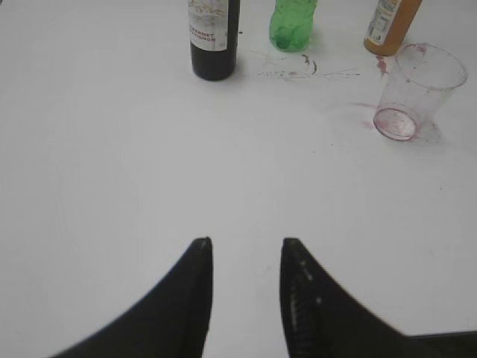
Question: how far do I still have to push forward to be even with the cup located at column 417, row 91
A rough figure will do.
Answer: 12 inches along the approach axis.

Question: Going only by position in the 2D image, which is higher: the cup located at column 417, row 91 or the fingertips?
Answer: The cup located at column 417, row 91 is higher in the 2D image.

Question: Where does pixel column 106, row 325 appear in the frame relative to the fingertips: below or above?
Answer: Pixel column 106, row 325 appears below the fingertips in the frame.

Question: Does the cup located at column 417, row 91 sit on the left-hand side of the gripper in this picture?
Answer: no

